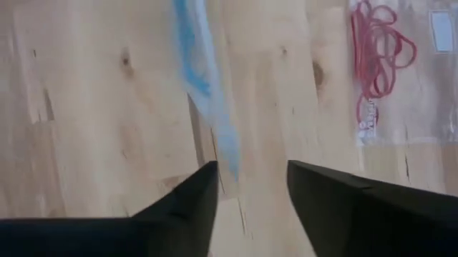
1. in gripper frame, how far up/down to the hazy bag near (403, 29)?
Move 0.071 m up.
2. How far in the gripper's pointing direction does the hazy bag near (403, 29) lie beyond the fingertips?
About 0.186 m along the axis.
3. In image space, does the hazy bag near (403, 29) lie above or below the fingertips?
The hazy bag near (403, 29) appears above the fingertips in the photo.
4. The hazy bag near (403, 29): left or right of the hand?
Pretty sure it's right.
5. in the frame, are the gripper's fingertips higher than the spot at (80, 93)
No.
